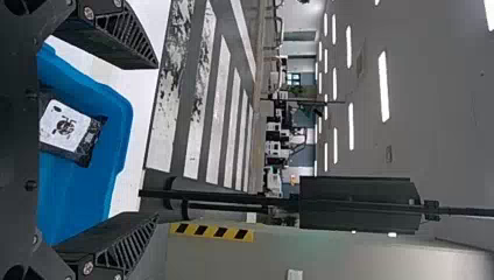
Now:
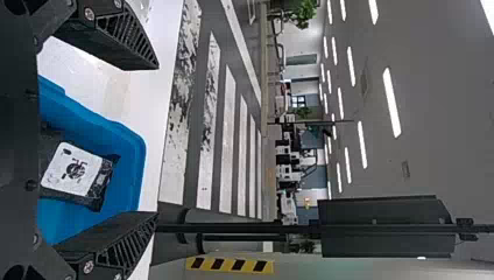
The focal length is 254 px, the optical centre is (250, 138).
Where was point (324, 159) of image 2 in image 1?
[313, 138]
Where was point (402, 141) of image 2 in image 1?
[389, 126]
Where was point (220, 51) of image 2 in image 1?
[216, 20]
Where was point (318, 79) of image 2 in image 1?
[315, 58]
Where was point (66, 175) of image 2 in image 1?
[57, 131]
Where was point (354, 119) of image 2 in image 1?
[346, 101]
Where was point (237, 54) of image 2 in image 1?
[233, 25]
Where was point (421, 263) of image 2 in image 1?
[390, 238]
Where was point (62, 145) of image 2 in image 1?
[52, 102]
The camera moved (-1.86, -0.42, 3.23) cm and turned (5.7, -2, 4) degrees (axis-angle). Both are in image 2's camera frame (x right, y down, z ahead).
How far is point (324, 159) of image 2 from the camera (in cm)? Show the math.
Same point in image 1: (313, 138)
Lens distortion: small
With the camera's turn undone = (313, 138) rotated by (-5.7, 2, -4) degrees = (324, 159)
Parallax in x = 324 - 324 = 0 px, too small to triangulate
Depth by eye ≈ 1015.0 cm
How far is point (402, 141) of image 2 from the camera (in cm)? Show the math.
Same point in image 1: (389, 126)
Lens distortion: small
With the camera's turn undone = (389, 126) rotated by (-5.7, 2, -4) degrees = (400, 141)
Parallax in x = 400 - 402 = -2 px, too small to triangulate
Depth by eye ≈ 417.6 cm
